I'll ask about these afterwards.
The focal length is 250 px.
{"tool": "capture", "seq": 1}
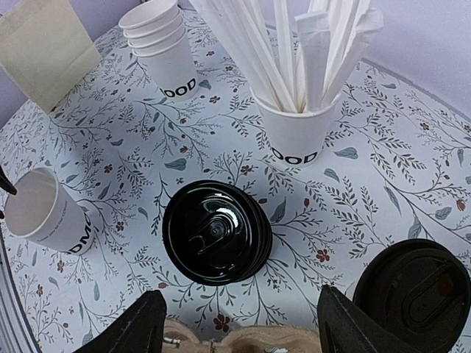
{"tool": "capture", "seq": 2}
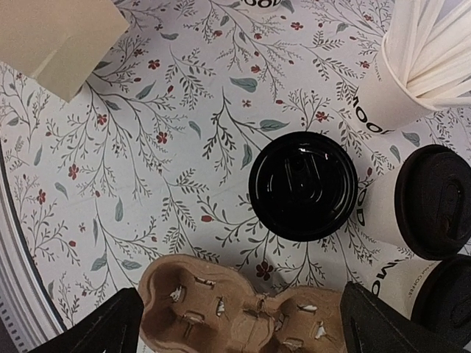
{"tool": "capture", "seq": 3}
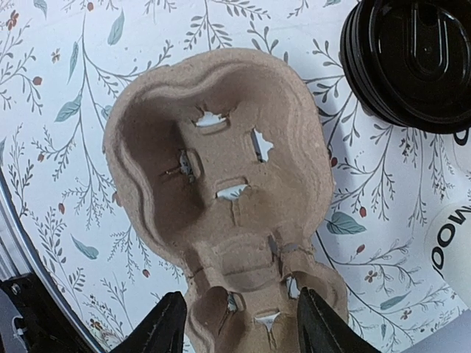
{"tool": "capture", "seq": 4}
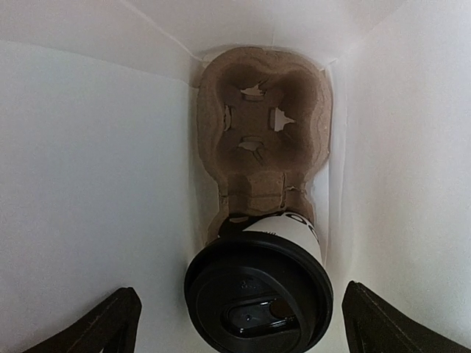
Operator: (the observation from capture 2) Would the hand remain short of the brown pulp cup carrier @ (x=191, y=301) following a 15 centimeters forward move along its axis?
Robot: no
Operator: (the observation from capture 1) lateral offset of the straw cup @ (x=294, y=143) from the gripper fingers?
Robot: My estimate is 5.8 centimeters to the right.
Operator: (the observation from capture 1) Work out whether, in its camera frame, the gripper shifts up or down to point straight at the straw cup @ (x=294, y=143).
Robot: Up, in the camera frame.
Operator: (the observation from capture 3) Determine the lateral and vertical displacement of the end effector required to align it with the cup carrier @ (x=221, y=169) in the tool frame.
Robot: About 1.1 centimeters to the left and 2.3 centimeters up.
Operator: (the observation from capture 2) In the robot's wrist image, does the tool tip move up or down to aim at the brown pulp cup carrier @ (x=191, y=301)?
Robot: Go down.
